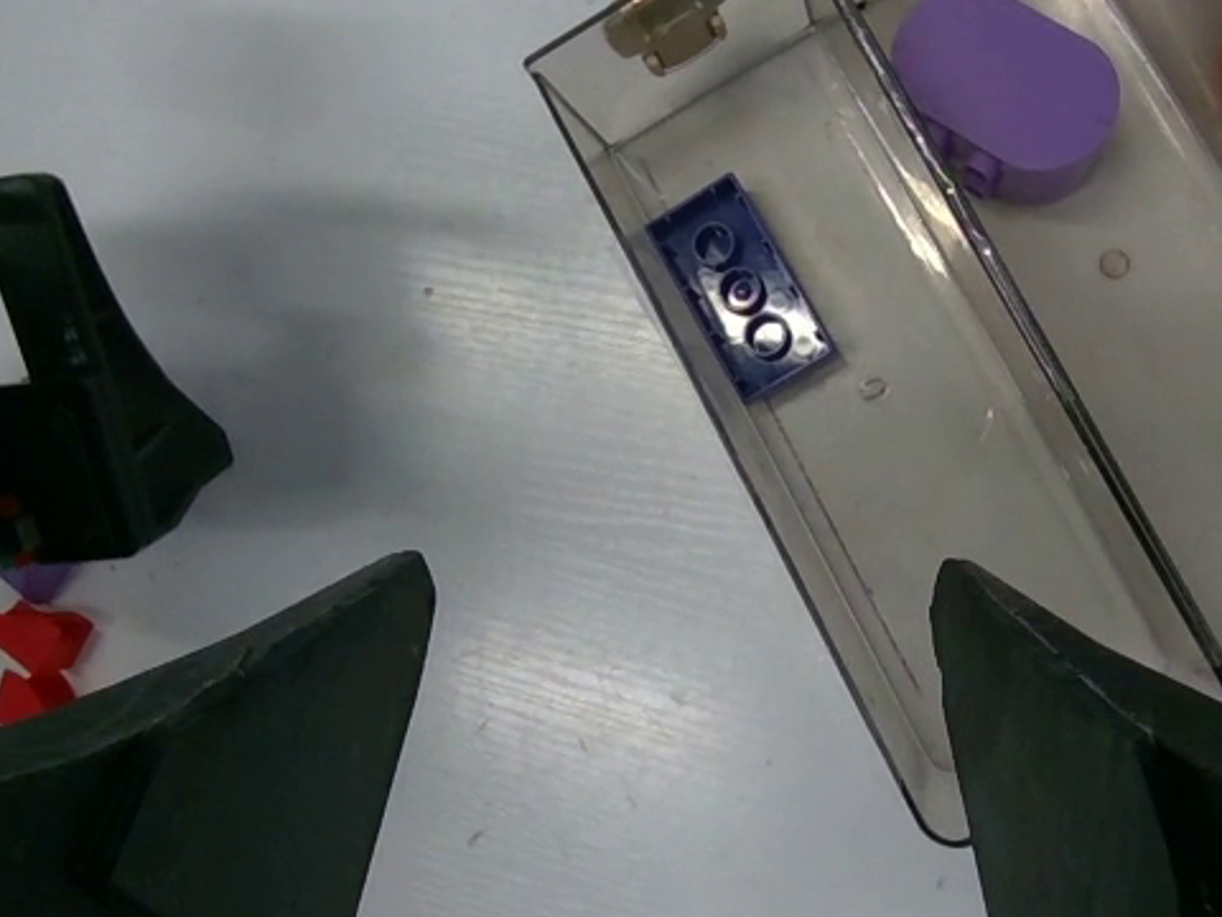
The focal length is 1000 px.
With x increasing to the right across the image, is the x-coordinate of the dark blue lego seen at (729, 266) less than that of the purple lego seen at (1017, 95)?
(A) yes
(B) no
A
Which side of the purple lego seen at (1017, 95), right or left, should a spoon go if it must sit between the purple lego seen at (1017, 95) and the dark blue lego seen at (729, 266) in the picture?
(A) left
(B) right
A
